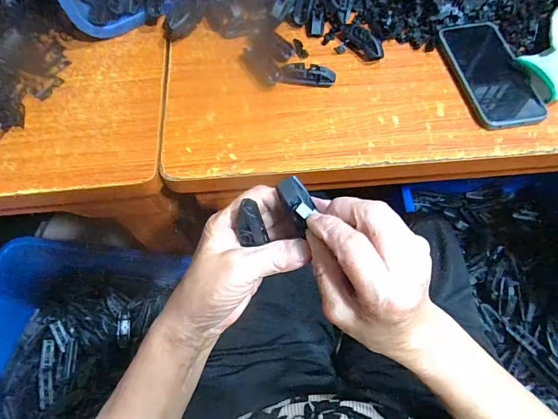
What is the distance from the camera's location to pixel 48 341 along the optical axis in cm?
71.3

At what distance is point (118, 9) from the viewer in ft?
1.611

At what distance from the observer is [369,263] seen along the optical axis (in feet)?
0.749

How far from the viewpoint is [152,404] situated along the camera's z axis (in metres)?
0.284

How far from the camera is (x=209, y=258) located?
0.894 ft

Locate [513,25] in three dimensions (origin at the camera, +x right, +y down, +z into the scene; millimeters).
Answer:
(320, -253, 498)

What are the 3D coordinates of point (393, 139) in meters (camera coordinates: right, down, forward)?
(0.132, -0.081, 0.419)

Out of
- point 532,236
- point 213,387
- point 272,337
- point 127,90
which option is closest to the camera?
point 213,387

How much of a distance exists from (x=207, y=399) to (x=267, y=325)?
0.329ft

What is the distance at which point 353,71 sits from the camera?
476mm

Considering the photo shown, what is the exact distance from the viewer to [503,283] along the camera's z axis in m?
0.711

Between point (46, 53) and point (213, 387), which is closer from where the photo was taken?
point (213, 387)

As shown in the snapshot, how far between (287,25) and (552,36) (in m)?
0.337

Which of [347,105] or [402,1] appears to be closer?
[347,105]

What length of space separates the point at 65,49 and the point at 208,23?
0.666 ft

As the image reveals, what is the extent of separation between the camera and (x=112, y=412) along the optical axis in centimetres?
28.3

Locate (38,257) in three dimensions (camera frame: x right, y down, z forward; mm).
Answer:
(-480, 95, 728)

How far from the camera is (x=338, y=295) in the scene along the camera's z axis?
10.04 inches

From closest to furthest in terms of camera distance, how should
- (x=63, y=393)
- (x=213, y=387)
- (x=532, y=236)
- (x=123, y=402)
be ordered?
(x=123, y=402)
(x=213, y=387)
(x=63, y=393)
(x=532, y=236)

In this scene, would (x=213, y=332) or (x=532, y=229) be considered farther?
(x=532, y=229)

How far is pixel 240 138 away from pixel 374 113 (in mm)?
164

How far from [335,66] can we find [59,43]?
39.0 cm

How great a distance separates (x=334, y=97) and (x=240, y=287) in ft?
0.959
